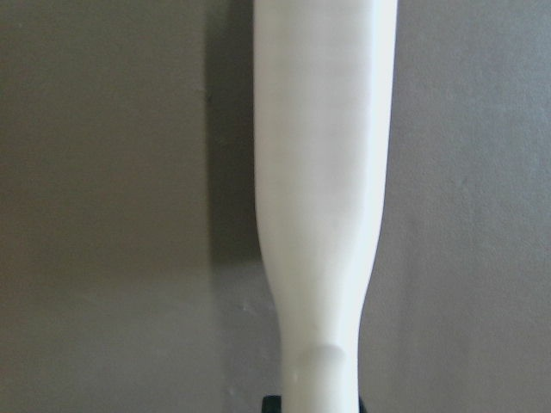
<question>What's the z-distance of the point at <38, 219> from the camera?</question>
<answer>16.8 cm.</answer>
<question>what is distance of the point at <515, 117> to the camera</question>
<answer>17.7 cm.</answer>
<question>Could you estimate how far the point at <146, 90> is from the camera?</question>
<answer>16.5 cm.</answer>
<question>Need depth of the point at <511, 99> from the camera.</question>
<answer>17.6 cm.</answer>
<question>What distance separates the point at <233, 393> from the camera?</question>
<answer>18.4 cm.</answer>
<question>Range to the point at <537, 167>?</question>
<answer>18.1 cm.</answer>
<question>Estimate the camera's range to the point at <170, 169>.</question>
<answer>16.9 cm.</answer>
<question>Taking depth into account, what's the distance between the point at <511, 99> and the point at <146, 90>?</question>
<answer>15.8 cm.</answer>
